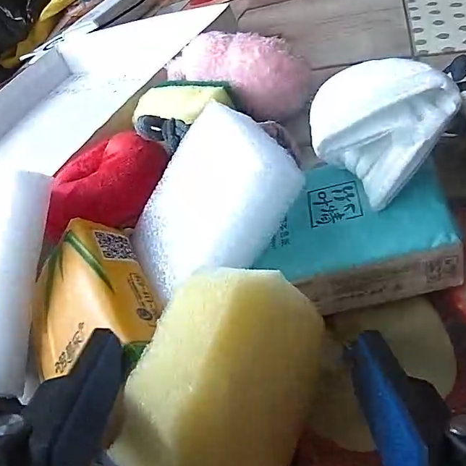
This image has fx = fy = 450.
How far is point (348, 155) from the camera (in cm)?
13.2
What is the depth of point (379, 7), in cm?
32.4
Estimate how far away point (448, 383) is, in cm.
11.9
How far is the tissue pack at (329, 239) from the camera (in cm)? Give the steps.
True size ≈ 6.2 cm
Edges: (262, 254), (451, 213)
Apparent size = √((451 - 262)² + (254 - 213)²) = 193 px
Depth = focal length · true size / apparent size = 450 · 6.2 / 193 = 14.5 cm
